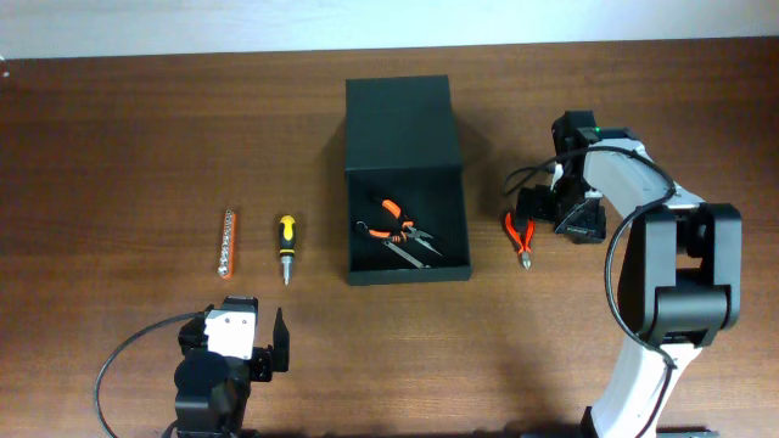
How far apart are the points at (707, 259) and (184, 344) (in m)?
0.624
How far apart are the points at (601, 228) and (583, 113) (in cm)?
19.1
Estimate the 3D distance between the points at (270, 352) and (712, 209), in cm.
52.7
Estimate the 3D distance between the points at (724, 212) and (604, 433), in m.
0.306
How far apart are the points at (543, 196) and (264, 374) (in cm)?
49.4
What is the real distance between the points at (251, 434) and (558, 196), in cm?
53.7
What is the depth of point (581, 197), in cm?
78.5
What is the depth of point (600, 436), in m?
0.669
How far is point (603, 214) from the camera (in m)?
0.894
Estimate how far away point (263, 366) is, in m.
0.728
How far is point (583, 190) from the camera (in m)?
0.769
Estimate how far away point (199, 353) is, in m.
0.619
